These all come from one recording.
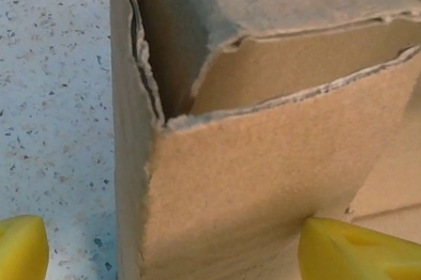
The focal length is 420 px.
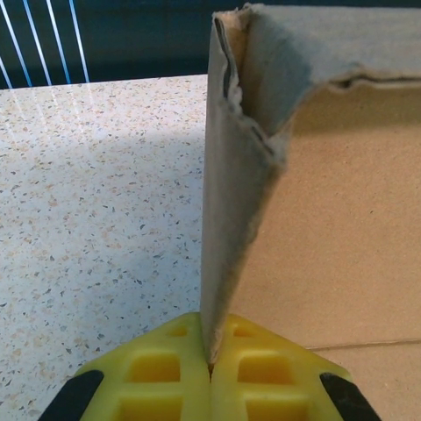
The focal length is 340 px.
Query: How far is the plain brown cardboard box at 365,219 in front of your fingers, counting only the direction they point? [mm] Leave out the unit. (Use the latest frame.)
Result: 37
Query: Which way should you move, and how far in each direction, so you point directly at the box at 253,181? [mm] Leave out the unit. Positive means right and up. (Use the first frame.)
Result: [14, 24]
